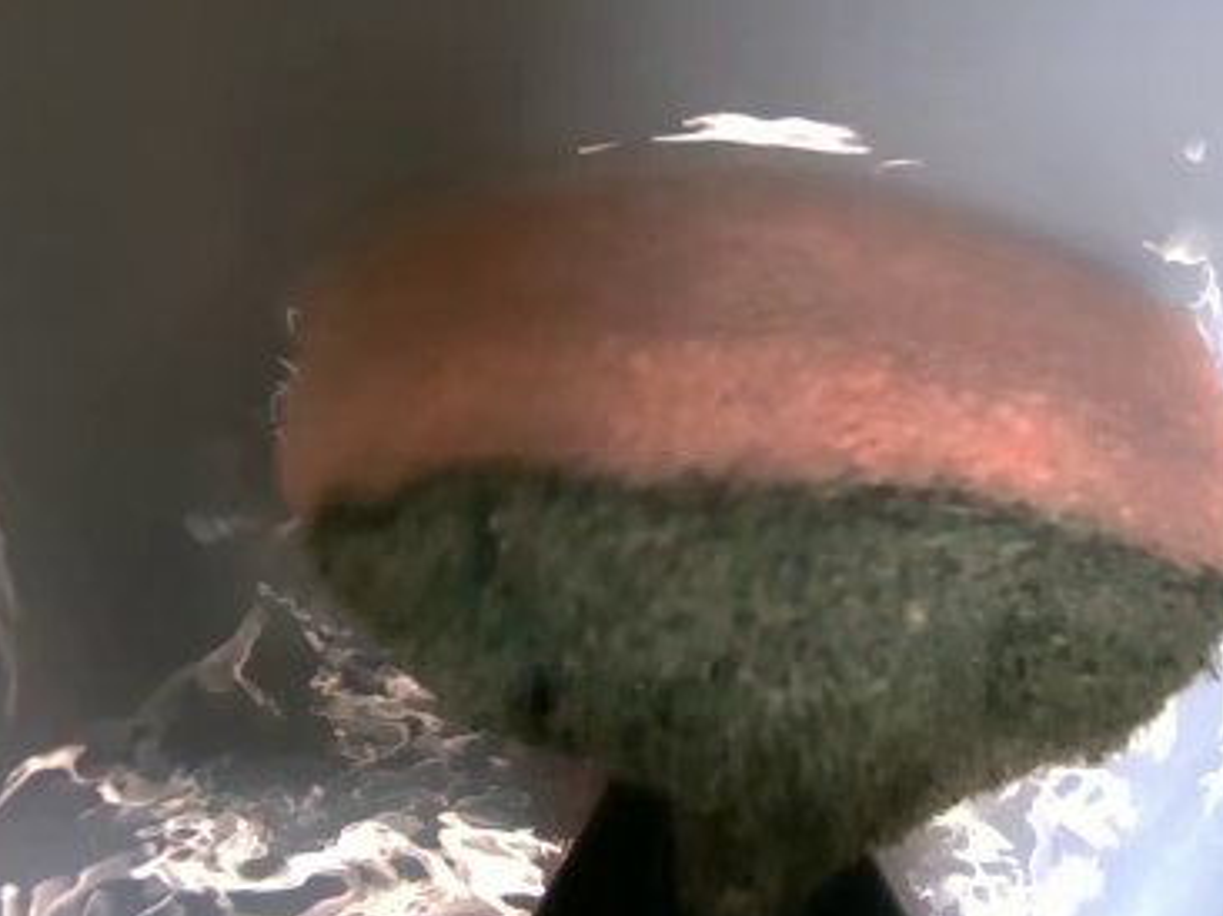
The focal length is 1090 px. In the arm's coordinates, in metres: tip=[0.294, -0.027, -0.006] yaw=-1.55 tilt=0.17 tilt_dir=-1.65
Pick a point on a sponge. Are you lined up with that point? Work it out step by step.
Sponge: pixel (770, 493)
Going straight down, the gripper lands at: (702, 765)
Error right in the picture ≈ 0.004 m
Error up in the picture ≈ 0.033 m
Picture right, in the arm's axes = (cos(yaw), sin(yaw)) = (cos(-1.55), sin(-1.55)) = (0.021, -1.000)
Picture up, in the arm's axes = (-sin(yaw), cos(yaw)) = (1.000, 0.021)
Move = error right * picture right + error up * picture up = 0.004 * (0.021, -1.000) + 0.033 * (1.000, 0.021) = (0.033, -0.003) m
New position = tip + move = (0.294, -0.027) + (0.033, -0.003) = (0.327, -0.030) m
Length of the move = sqrt(0.033^2 + (-0.003)^2) = 0.033 m
Lined up (within 0.02 m)? 0.033 >= 0.02, so no
